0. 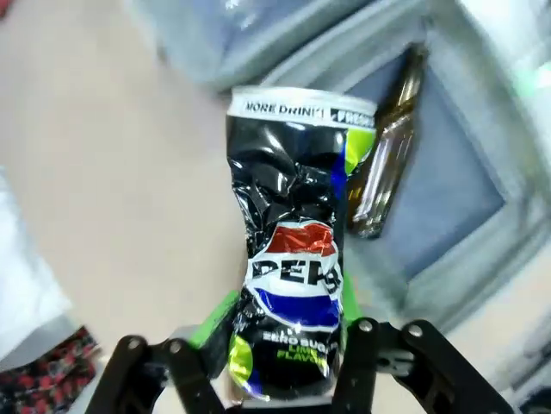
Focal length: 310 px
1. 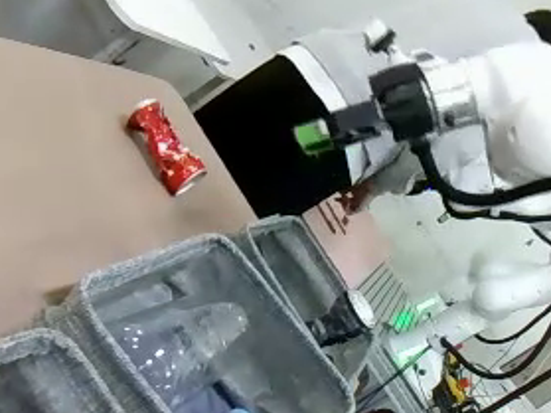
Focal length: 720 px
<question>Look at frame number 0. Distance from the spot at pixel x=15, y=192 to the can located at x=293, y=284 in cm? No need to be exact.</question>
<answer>48 cm</answer>
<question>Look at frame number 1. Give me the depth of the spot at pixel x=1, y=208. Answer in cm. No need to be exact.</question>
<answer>57 cm</answer>
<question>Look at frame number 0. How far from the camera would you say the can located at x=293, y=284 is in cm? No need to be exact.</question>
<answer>11 cm</answer>
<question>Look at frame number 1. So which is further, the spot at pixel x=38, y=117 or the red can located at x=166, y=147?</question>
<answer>the red can located at x=166, y=147</answer>
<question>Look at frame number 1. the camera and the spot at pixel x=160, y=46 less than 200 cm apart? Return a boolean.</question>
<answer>true</answer>
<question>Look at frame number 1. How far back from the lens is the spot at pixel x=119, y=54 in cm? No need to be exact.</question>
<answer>138 cm</answer>
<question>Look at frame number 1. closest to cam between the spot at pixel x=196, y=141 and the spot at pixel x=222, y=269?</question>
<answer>the spot at pixel x=222, y=269</answer>
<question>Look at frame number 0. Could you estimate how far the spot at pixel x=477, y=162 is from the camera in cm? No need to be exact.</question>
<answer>29 cm</answer>
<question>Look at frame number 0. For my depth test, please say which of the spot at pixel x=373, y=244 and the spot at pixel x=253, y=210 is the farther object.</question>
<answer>the spot at pixel x=373, y=244</answer>
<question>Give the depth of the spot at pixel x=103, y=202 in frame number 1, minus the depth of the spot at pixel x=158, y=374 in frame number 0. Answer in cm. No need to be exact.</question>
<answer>64 cm</answer>
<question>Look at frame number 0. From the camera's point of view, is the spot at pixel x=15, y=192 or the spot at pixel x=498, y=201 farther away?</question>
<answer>the spot at pixel x=15, y=192</answer>
